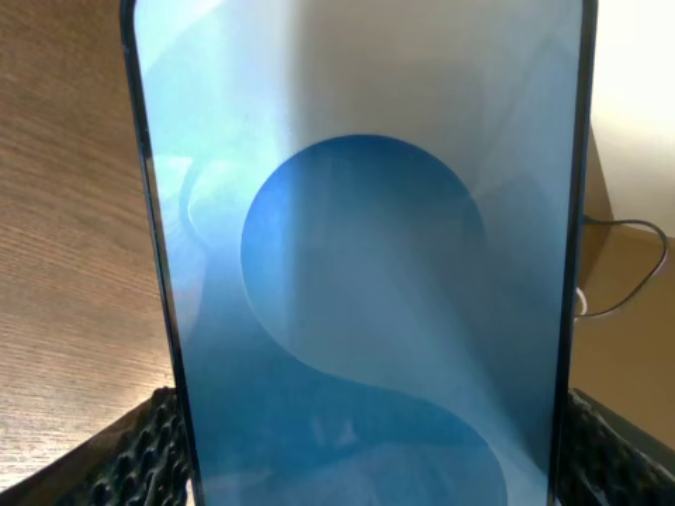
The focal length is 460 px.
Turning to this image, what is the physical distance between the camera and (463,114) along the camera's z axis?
76 millimetres

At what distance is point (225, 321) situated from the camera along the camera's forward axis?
88 millimetres

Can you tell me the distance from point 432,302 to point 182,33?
0.207ft

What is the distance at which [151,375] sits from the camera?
291mm

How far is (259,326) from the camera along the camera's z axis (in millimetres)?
88

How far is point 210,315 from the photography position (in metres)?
0.088

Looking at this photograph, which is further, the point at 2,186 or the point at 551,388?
the point at 2,186

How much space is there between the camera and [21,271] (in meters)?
0.227

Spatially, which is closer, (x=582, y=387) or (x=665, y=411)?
(x=665, y=411)

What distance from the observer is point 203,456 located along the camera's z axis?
95 millimetres

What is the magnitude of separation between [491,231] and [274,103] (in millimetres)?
44

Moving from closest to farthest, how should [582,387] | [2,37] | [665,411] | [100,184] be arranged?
[2,37] → [100,184] → [665,411] → [582,387]

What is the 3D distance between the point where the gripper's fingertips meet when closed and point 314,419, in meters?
0.012

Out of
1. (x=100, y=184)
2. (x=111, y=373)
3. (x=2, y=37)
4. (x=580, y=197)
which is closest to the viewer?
(x=580, y=197)

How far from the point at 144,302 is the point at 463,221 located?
0.777 ft

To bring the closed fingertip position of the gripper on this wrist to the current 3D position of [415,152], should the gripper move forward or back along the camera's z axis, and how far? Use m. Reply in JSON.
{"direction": "back", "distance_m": 0.017}

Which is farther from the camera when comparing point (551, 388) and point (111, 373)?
point (111, 373)

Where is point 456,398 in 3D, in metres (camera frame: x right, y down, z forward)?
(0.023, 0.028, 0.087)

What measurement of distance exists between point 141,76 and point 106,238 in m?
0.190

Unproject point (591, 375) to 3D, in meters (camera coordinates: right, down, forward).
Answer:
(0.473, 0.229, 0.809)

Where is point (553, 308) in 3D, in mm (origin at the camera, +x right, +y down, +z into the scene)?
(39, 10, 80)

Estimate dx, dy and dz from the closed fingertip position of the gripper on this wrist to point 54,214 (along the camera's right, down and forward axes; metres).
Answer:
(-0.142, -0.052, 0.133)

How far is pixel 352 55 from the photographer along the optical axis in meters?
0.076

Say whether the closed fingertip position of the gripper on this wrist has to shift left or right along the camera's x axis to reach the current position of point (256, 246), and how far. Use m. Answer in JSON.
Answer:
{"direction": "left", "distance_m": 0.022}

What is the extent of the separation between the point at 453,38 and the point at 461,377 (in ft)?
0.199

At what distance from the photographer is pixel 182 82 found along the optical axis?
3.11 inches
